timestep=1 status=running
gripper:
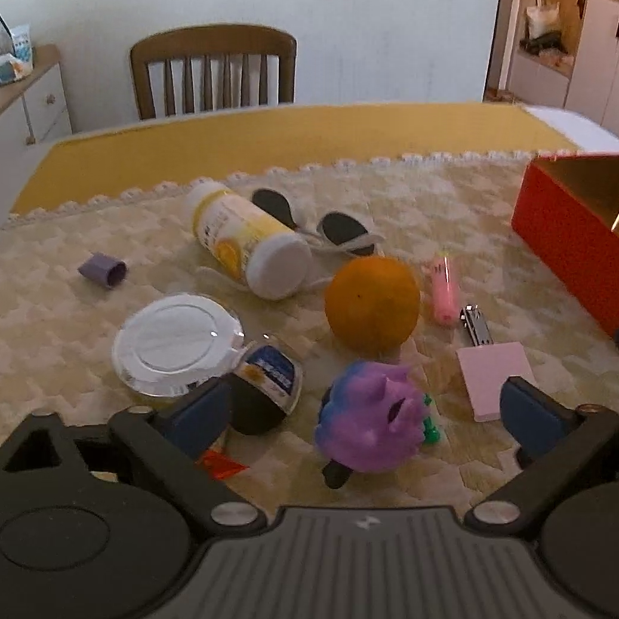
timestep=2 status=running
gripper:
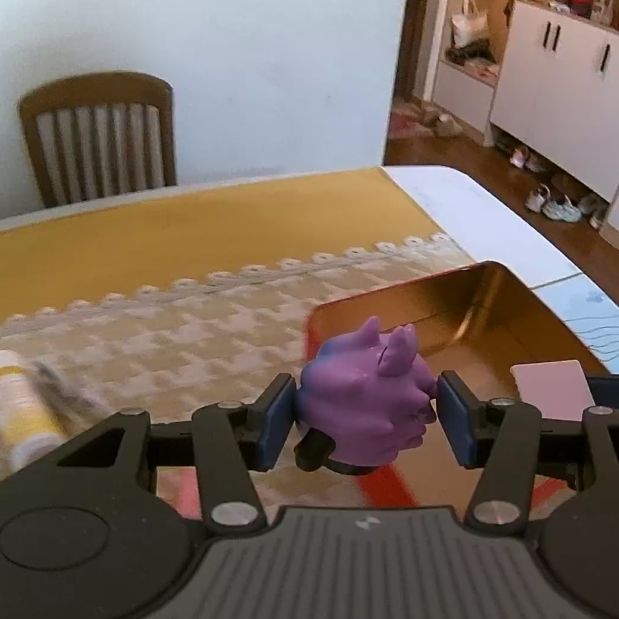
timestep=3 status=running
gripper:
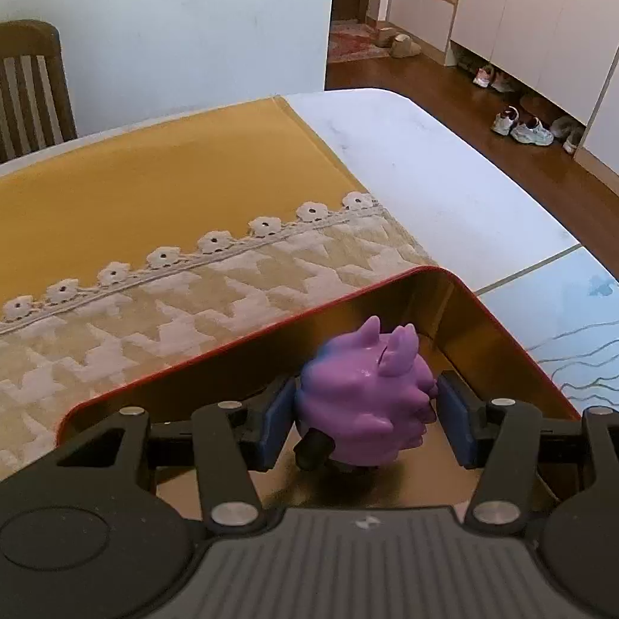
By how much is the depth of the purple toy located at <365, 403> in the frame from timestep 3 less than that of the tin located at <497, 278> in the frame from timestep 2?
247mm
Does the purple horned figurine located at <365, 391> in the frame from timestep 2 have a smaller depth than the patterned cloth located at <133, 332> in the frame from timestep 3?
yes
